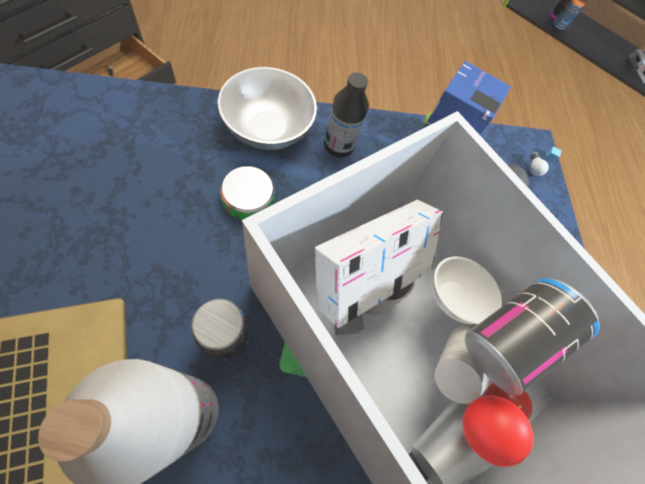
Ranking the bulb near (x=538, y=165) and the jar near (x=220, y=329) by depth, the farther comes out as the bulb.
The distance separating the spot at (x=185, y=418) and the bowl near (x=465, y=290) is roughly 402 millimeters.
The bowl near (x=465, y=290) sits 530 millimeters from the camera.
The camera is separated from the spot at (x=498, y=329) by 366 millimeters.
